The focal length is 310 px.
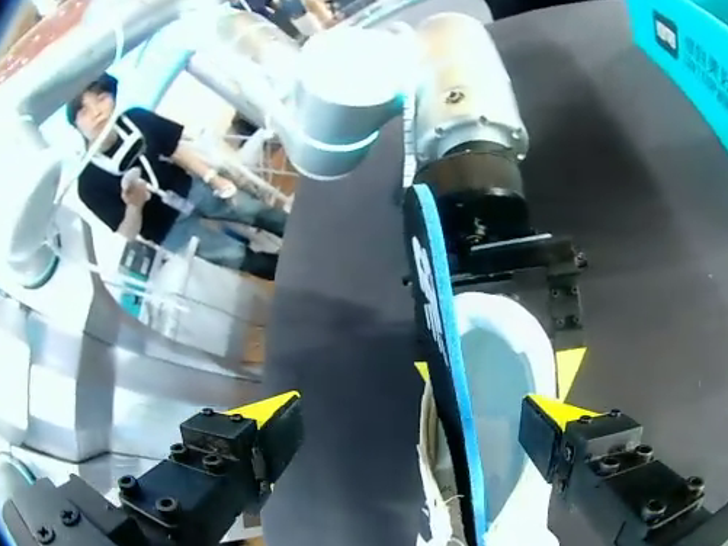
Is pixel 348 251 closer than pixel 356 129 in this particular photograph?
No

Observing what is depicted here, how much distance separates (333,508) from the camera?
26.7 cm

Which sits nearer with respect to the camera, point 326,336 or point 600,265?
point 600,265

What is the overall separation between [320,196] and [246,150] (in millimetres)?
2106

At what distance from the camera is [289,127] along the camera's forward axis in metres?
0.298

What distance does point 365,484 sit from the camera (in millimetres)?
257

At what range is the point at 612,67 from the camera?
23.8 cm

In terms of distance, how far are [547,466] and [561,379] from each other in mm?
106

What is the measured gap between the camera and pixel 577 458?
54mm

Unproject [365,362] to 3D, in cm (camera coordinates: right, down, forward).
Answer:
(0.0, 9.4, 31.3)

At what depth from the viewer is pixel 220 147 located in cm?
138.6

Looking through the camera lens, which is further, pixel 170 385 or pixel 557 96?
pixel 170 385

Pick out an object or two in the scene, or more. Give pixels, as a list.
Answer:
- insole (438, 352)

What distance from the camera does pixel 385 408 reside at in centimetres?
27.8

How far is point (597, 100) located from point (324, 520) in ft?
1.955

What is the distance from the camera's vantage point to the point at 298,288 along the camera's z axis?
43.5 cm

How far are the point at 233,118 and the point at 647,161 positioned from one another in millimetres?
3177

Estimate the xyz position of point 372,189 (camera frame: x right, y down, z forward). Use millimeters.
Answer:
(10, -116, 415)
